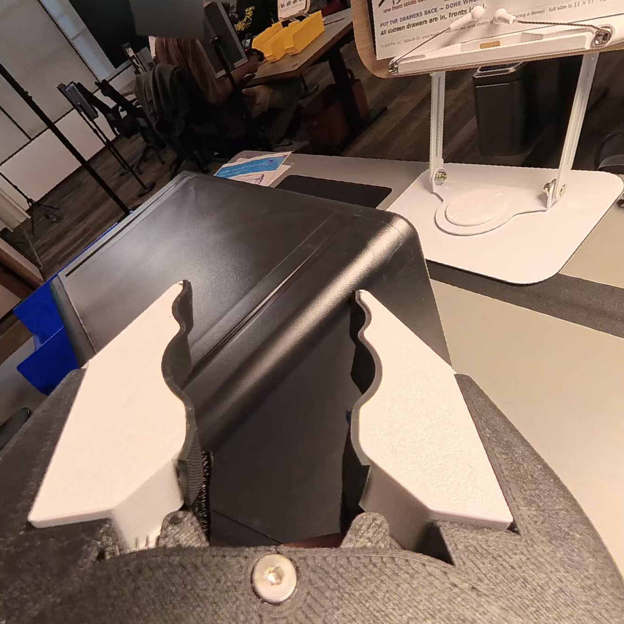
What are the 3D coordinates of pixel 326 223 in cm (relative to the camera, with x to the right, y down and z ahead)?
(0.6, -4.4, 18.8)

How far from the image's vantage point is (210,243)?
22.4 cm

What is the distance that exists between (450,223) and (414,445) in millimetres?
428

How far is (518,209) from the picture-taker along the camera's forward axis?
1.425 ft

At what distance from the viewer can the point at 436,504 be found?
0.07 m

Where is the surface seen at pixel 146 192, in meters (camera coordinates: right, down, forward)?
(-1.833, -1.298, 3.927)

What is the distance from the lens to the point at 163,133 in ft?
7.79

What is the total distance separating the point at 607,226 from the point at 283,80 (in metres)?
2.54

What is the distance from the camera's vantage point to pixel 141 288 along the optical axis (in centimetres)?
22.2

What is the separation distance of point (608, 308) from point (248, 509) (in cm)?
33.2

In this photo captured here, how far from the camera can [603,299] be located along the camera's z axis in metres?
0.34

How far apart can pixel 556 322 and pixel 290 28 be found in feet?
8.96

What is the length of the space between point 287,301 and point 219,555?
11.7 centimetres

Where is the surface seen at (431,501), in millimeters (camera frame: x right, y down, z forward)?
(20, 33, 66)

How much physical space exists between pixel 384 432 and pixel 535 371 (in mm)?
294

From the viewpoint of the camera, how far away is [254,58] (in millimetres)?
2267

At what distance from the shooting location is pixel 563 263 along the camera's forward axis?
14.67 inches

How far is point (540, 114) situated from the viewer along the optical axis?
6.113ft
